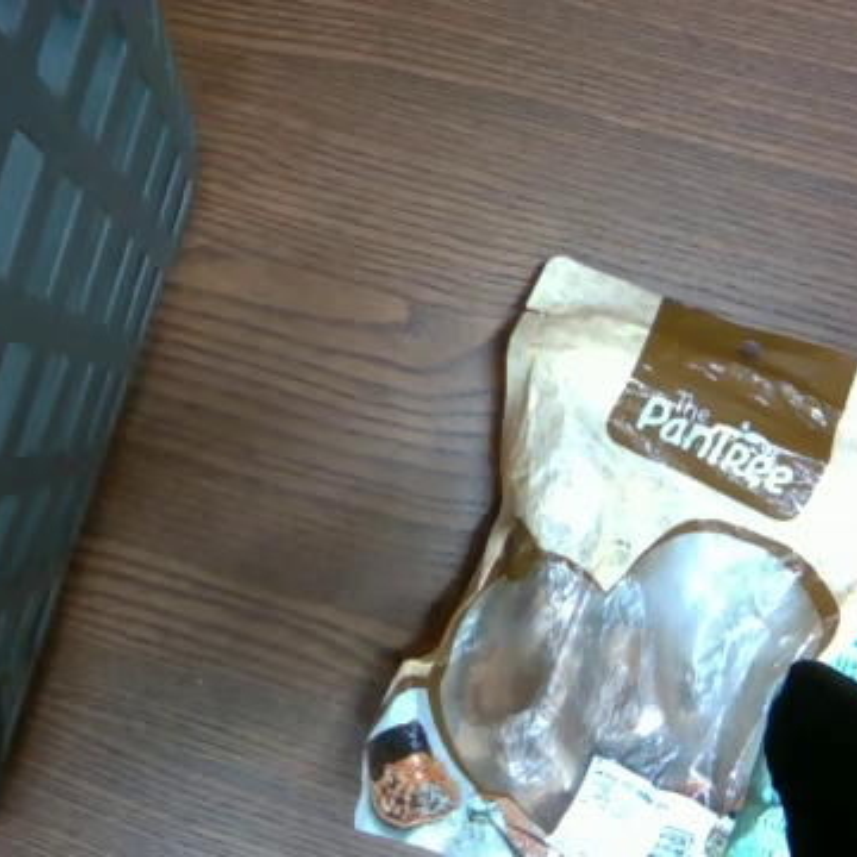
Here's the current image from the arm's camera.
**Question:** If someone looks at this photo as it is, which side, left or right, should they search for the snack pouch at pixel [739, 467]?
**Answer:** right

**Question:** Answer true or false: in the wrist camera view, the gripper is to the left of the snack pouch.
**Answer:** true

